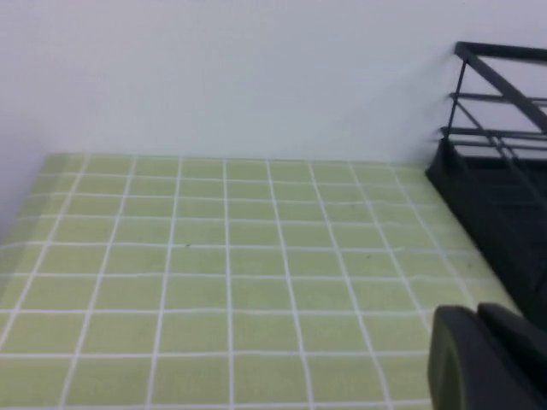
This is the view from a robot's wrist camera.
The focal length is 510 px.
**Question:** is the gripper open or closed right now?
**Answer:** i can't tell from this view, since only a dark blurry shape shows at the edge.

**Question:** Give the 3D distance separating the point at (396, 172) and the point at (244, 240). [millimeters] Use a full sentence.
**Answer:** The point at (396, 172) and the point at (244, 240) are 217 millimetres apart.

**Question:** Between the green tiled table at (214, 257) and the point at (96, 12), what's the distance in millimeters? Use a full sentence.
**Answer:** From the green tiled table at (214, 257) to the point at (96, 12) it is 246 millimetres.

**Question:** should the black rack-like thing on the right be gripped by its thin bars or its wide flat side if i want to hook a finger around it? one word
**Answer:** bars

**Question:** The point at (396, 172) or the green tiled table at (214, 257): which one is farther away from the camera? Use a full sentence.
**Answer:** In this photo, of the point at (396, 172) and the green tiled table at (214, 257), the more distant one is the point at (396, 172).

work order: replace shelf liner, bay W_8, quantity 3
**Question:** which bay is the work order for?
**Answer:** bay W_8

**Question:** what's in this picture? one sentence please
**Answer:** a pale green surface with a grid of white lines sits against a plain light wall, with part of a black rack-like object on the right and a dark blurry shape in the bottom right corner.

